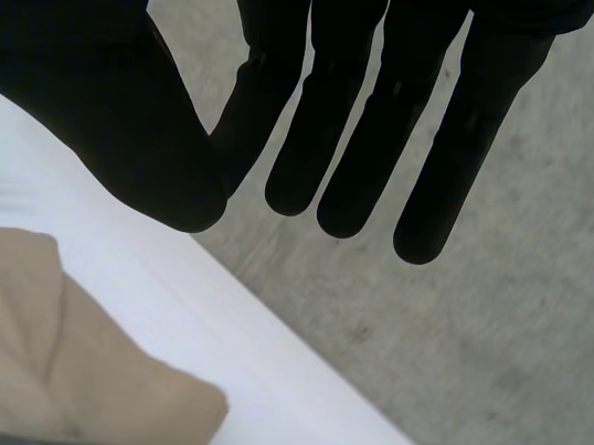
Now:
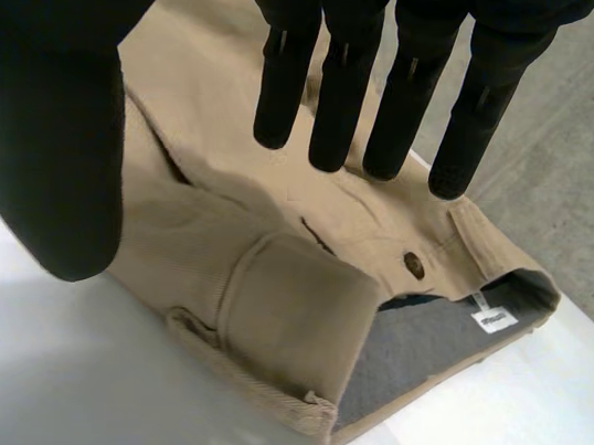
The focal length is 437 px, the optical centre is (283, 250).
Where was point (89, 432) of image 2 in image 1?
out of view
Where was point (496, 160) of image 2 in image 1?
[252, 237]
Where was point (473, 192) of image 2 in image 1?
[237, 268]
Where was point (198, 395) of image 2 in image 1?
out of view
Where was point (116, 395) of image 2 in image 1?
out of view
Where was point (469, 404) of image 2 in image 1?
out of view
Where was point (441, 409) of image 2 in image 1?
out of view
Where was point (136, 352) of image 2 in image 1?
out of view
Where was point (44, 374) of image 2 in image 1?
out of view
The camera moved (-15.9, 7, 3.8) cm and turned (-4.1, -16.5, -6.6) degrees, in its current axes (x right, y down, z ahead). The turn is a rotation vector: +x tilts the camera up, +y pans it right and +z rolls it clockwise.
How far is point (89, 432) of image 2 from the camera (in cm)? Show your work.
Match in image 1: out of view, so can't triangulate
Depth ≈ 13.7 cm
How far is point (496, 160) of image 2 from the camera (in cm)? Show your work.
Match in image 1: (252, 237)
Lens distortion: small
Corrected for the turn = (252, 237) rotated by (4.1, 16.5, 6.6) degrees = (383, 209)
Parallax in x = 383 - 496 = -113 px
Pixels from centre = 383 - 283 = 100 px
Depth = (focal length * move right - pixels from centre * move ahead) / parallax = (437 * (-15.9) - 100 * 3.8) / (-113) = (-6948.3 - 380) / (-113) = -7328.3 / (-113) = 64.9 cm
